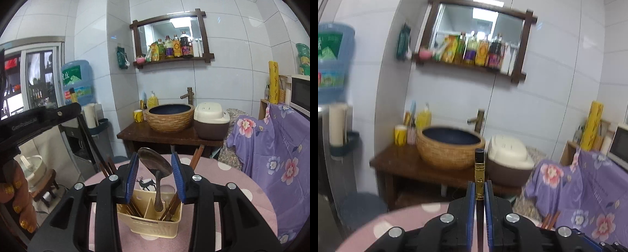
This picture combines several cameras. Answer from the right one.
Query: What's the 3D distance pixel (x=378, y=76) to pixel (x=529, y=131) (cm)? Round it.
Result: About 105 centimetres apart.
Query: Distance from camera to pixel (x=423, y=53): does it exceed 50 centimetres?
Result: yes
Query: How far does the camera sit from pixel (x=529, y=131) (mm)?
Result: The depth is 1200 millimetres.
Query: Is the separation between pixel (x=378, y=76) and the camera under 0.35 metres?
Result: no
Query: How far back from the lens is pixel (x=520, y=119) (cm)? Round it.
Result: 118 centimetres or so.
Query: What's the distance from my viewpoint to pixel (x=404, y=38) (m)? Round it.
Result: 0.78 metres or so.
